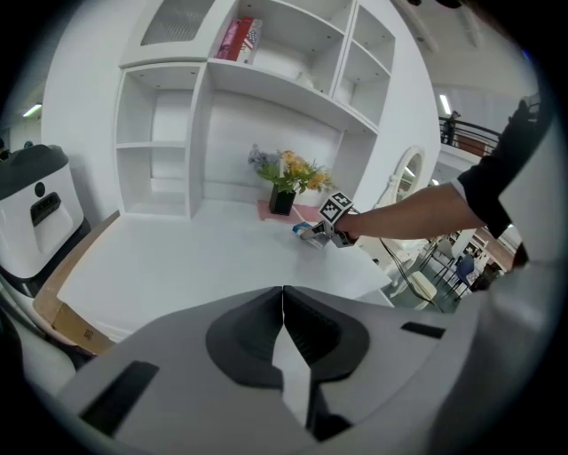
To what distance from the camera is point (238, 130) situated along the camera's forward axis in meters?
0.519

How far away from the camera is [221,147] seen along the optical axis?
0.537 metres

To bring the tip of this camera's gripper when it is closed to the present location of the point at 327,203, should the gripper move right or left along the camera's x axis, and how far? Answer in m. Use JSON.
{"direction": "right", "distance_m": 0.123}

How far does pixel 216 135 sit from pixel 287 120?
1.108 ft

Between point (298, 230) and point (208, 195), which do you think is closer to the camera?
point (298, 230)

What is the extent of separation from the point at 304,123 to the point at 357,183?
40.1 cm

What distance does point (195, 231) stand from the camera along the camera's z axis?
1.278ft

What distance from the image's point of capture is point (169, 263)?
0.863 feet

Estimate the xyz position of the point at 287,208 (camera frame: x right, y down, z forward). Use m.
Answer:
(0.025, -0.073, 0.611)

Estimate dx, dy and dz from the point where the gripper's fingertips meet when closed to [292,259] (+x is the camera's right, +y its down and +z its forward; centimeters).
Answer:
(2.2, 5.5, 29.6)

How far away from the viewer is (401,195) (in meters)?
1.250

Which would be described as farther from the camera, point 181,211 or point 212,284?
point 181,211

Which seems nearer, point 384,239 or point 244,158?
point 244,158

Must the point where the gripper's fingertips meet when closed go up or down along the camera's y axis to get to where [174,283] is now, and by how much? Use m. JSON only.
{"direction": "down", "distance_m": 0.075}

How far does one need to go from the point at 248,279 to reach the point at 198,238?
8.09 inches

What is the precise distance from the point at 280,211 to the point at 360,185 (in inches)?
16.51

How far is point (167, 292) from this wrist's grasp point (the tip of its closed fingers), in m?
0.274

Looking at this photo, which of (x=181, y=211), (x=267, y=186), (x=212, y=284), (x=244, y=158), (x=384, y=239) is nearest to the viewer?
(x=212, y=284)

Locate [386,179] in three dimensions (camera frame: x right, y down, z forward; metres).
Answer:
(0.917, -0.399, 0.976)

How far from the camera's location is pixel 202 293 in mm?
235

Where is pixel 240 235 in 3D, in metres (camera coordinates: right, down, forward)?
(-0.145, 0.037, 0.441)

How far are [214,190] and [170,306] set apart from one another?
54.6 cm

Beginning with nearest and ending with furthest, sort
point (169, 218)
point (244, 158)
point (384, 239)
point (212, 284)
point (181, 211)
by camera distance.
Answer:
1. point (212, 284)
2. point (169, 218)
3. point (181, 211)
4. point (244, 158)
5. point (384, 239)

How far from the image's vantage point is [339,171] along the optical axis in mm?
704

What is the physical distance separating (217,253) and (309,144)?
26.56 inches

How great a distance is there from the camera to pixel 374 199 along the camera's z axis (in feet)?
3.472

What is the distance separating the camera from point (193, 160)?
1.242 feet
